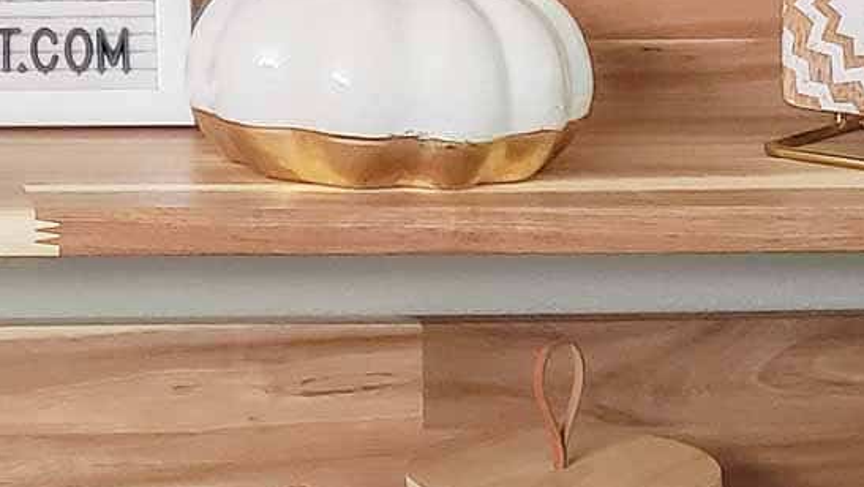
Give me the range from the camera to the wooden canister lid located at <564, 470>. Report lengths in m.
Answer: 1.56 m.
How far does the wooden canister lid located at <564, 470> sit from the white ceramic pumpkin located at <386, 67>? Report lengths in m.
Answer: 0.22 m.
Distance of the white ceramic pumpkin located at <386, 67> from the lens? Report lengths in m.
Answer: 1.46 m.
